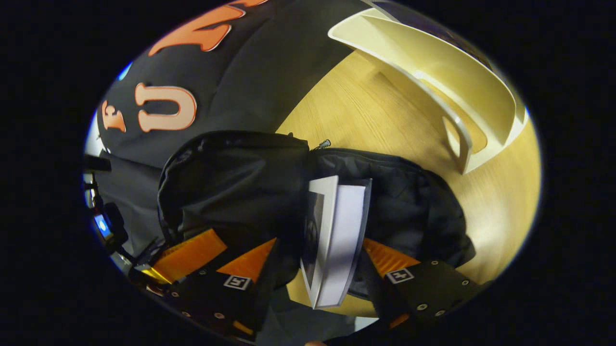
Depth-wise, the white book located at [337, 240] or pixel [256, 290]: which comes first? pixel [256, 290]
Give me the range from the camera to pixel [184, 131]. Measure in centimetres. around 46.6 centimetres
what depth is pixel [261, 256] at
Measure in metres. around 0.109 metres
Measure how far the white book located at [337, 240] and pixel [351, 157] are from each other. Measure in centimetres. around 18.9 centimetres
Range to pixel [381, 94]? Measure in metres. around 0.253 metres
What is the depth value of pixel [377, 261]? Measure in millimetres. around 89 millimetres
